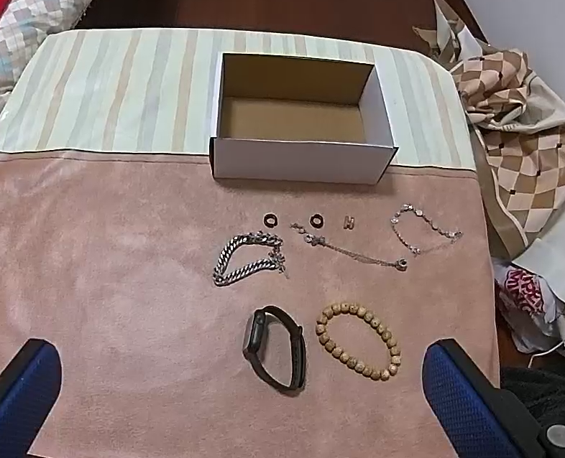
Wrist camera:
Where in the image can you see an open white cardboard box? column 302, row 118
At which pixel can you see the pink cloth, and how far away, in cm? column 107, row 273, 39.4 cm
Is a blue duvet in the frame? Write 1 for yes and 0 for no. 0
